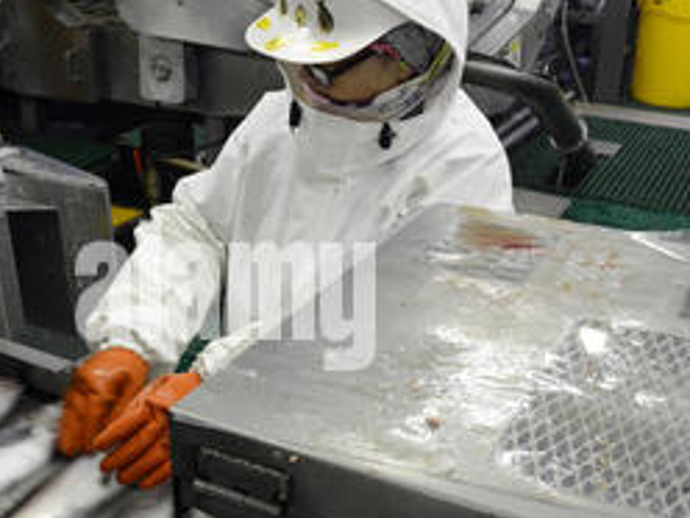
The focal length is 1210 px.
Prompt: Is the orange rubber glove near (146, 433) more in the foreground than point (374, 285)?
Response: No.

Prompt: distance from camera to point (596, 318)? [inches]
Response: 59.5 in.

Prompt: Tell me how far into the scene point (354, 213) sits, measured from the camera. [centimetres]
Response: 252.2 cm.

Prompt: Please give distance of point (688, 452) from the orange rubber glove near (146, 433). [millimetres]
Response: 887 mm.

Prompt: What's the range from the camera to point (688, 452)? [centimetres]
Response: 133.6 cm.

